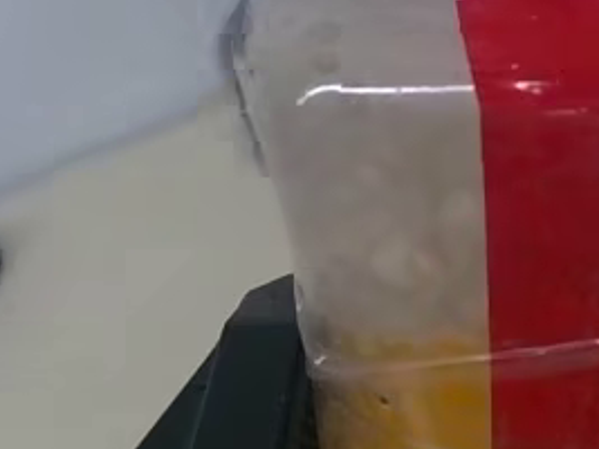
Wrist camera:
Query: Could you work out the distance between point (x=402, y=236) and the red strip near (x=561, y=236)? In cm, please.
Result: 1.1
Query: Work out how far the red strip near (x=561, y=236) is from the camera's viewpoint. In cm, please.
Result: 5.8
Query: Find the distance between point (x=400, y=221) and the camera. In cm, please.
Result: 6.0
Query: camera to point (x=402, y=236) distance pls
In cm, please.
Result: 6.1
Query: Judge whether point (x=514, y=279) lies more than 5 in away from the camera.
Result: No.
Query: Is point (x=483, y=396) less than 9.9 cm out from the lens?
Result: Yes.
